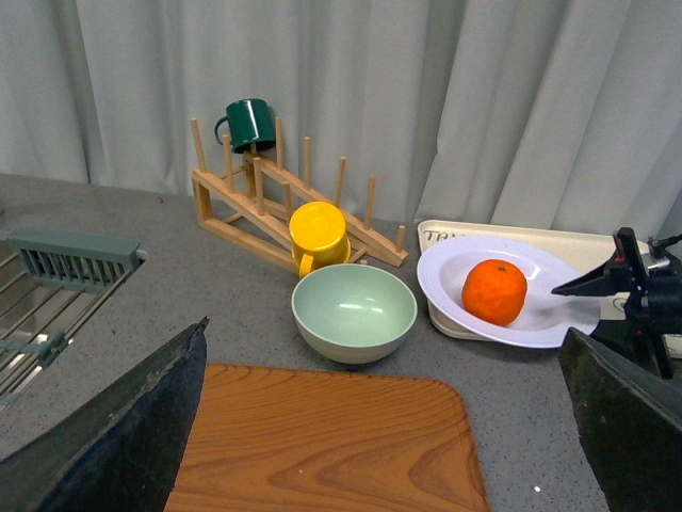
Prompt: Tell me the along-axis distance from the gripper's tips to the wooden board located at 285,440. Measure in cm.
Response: approximately 16.8 cm

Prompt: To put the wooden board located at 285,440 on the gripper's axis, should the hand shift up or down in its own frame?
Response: down

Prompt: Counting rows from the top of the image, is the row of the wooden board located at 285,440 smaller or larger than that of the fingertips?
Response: larger

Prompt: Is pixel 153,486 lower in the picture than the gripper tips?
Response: yep

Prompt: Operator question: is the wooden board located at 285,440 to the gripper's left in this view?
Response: yep

